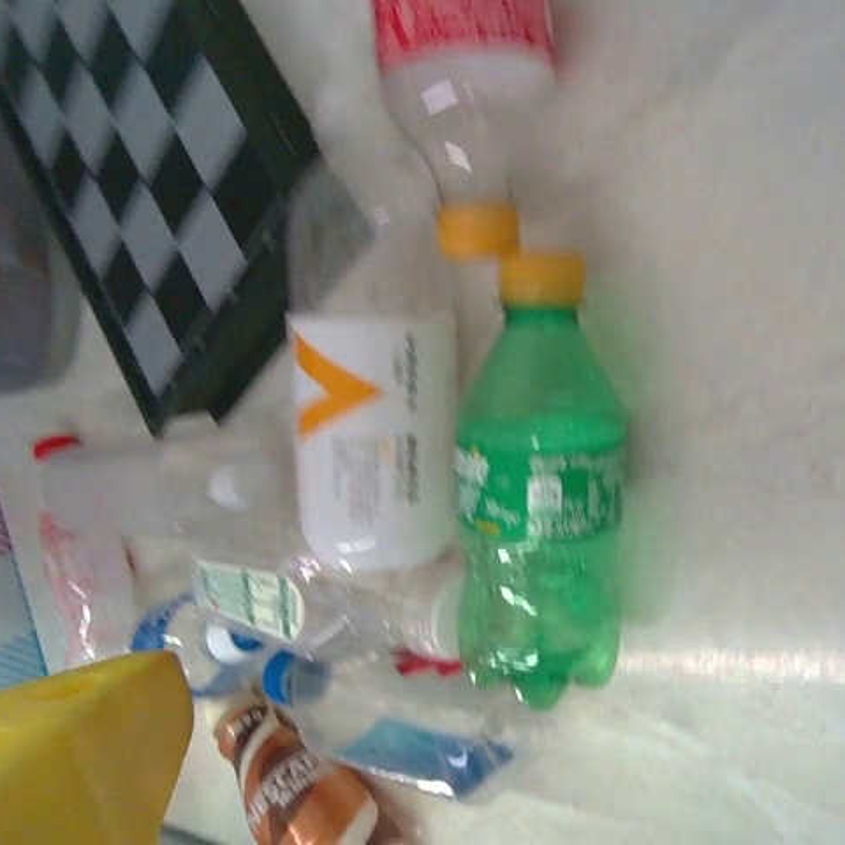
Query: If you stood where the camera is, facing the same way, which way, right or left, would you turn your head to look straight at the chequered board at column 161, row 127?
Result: left
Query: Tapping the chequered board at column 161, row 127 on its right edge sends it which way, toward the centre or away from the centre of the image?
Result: away from the centre
